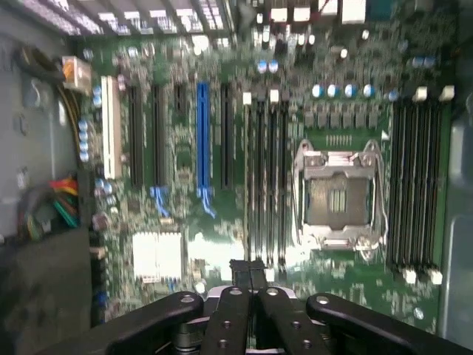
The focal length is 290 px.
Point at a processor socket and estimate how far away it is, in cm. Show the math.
Position in the image: (338, 214)
Endpoints: (339, 151), (339, 248)
Size in the image = 248 - 151 = 97 px
True size ~ 8.4 cm
Depth = focal length * true size / size in the image = 290 * 8.4 / 97 = 25.1 cm
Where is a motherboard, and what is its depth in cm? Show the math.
Position in the image: (288, 148)
Endpoints: (81, 159), (446, 167)
Size in the image = sqrt((446 - 81)**2 + (167 - 159)**2) = 365 px
True size ~ 31.7 cm
Depth = focal length * true size / size in the image = 290 * 31.7 / 365 = 25.2 cm
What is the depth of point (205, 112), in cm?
24.8
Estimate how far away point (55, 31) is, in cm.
24.2
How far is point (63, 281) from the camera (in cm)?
22.0
